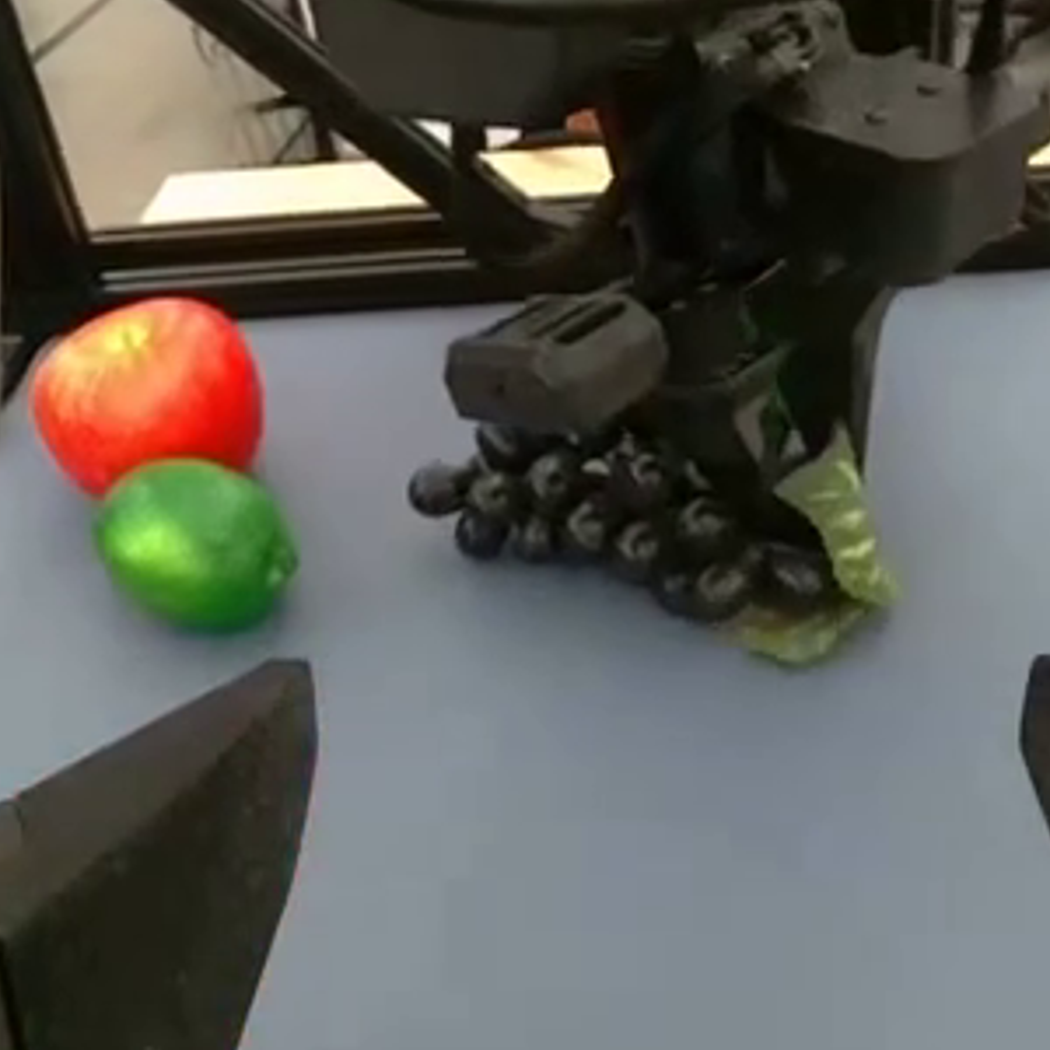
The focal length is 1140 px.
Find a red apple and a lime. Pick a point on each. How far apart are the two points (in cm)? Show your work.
Red apple: pixel (145, 379), depth ~ 36.4 cm
Lime: pixel (190, 530), depth ~ 32.8 cm
Gap in the image plane ~ 5.4 cm
Depth gap = 36.4 - 32.8 = 3.6 cm
Straight-line distance = sqrt(gap in the image plane**2 + depth gap**2) = sqrt(5.4**2 + 3.6**2) = 6.5 cm
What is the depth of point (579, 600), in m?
0.350
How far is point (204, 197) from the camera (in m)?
0.604
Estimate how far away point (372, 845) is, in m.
0.285
